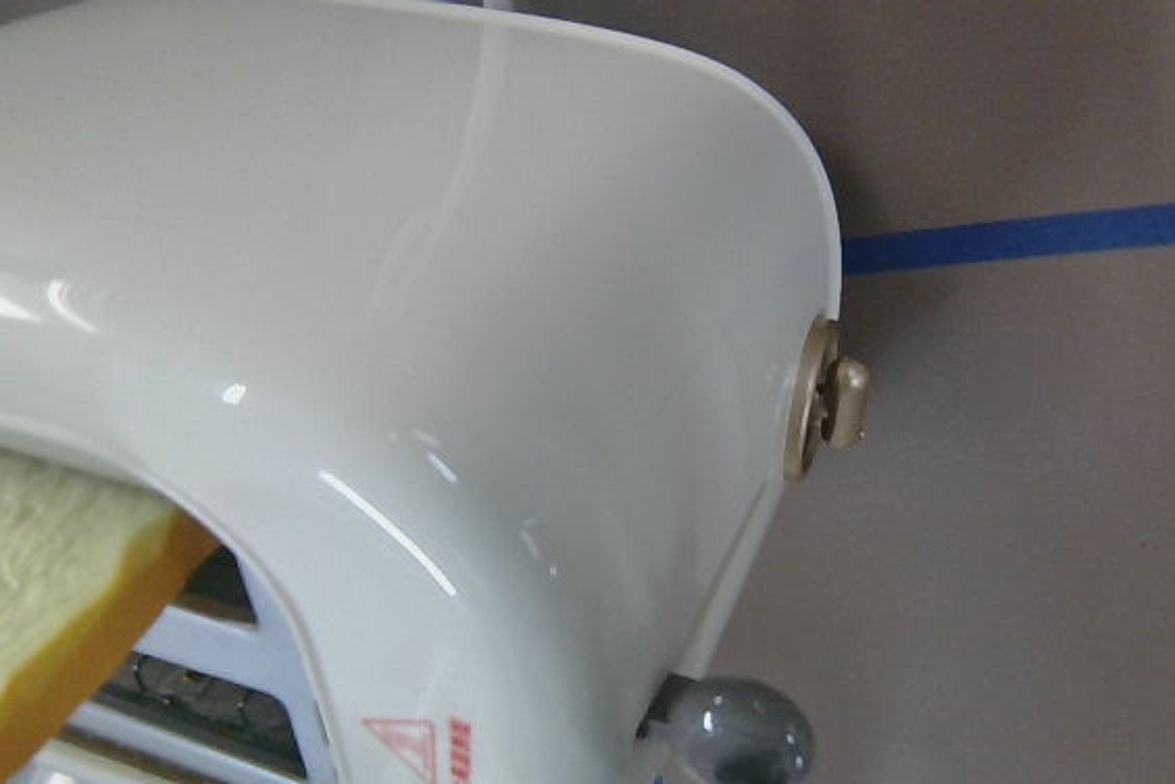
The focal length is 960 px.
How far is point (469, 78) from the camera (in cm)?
19.1
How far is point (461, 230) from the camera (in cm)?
15.0
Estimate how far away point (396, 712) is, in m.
0.144
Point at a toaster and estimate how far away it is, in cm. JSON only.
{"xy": [442, 297], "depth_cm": 13.8}
